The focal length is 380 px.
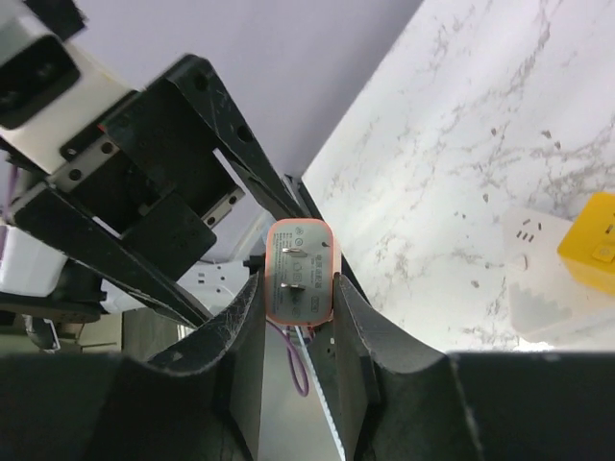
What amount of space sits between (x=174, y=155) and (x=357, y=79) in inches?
24.54

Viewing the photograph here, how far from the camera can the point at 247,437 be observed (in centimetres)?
8.5

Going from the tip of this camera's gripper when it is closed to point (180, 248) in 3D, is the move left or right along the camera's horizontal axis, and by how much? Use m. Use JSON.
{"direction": "left", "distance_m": 0.074}

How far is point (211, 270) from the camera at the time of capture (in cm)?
53.5

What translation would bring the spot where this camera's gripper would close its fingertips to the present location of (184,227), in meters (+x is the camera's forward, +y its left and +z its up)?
(0.074, 0.070, 0.023)

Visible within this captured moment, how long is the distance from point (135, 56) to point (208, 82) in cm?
50.4

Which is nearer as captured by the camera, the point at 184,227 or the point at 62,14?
the point at 62,14

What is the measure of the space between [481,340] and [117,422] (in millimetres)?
444

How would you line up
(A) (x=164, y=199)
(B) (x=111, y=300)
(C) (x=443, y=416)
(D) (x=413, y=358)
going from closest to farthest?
(C) (x=443, y=416) → (D) (x=413, y=358) → (A) (x=164, y=199) → (B) (x=111, y=300)

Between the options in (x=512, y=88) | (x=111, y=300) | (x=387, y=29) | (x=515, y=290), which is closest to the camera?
(x=515, y=290)

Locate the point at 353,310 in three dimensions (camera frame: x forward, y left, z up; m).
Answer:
(0.104, -0.013, -0.022)

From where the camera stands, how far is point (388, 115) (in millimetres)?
617

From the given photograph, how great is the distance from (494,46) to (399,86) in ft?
0.512

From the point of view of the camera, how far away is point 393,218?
0.556m

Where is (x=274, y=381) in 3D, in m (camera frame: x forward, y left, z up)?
(0.683, 0.057, -0.274)

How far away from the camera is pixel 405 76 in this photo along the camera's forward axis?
609 mm

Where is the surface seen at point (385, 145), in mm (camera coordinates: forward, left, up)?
(607, -129, 139)

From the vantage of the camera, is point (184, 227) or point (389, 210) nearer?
point (184, 227)

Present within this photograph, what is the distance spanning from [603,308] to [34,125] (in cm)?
40.7

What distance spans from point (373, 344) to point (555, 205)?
39.4 cm

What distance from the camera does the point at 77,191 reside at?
18.6 centimetres

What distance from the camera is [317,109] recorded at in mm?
760

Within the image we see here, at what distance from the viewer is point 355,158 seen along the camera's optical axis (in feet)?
2.157

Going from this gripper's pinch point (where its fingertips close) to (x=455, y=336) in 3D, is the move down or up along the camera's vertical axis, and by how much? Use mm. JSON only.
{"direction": "down", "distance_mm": 102}

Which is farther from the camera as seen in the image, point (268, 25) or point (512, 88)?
point (268, 25)

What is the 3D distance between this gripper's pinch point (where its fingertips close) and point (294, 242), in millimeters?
17

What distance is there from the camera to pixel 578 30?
1.346ft
